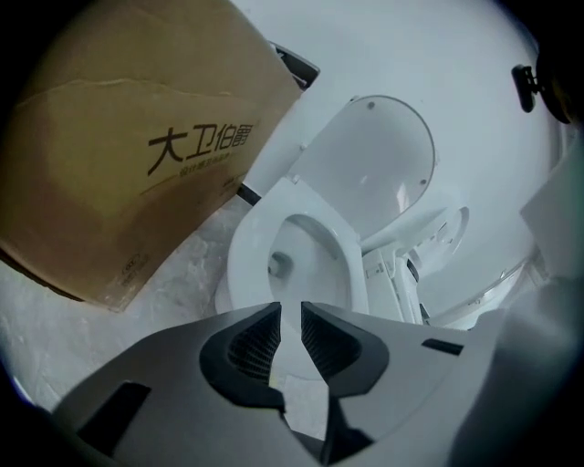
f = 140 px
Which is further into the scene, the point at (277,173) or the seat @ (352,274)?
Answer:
The point at (277,173)
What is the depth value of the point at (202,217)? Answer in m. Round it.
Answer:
About 0.49 m
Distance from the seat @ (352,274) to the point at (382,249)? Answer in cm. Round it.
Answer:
About 55 cm
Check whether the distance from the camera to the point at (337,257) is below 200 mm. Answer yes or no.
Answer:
No
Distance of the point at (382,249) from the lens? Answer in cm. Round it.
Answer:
About 75 cm
